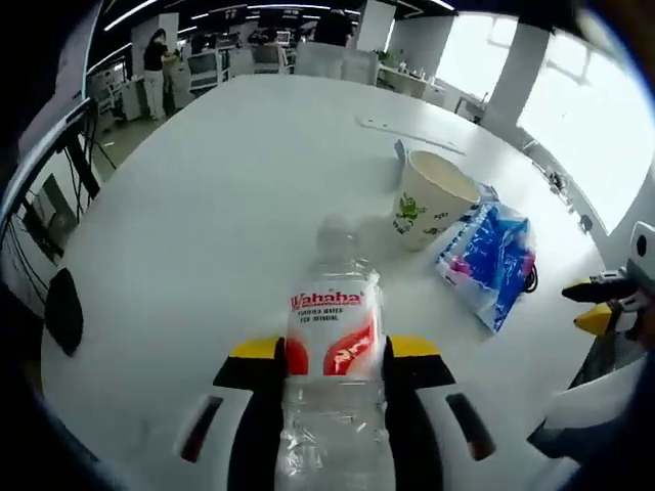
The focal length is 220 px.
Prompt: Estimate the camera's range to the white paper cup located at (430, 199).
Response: about 15.9 centimeters

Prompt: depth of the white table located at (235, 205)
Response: about 20.5 centimeters

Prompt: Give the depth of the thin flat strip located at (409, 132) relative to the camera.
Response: about 43.5 centimeters

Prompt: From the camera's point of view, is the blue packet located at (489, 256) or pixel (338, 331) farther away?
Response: the blue packet located at (489, 256)

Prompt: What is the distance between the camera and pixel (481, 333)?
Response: about 16.4 centimeters

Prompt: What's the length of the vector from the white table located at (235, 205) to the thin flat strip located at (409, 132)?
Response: about 42.3 centimeters

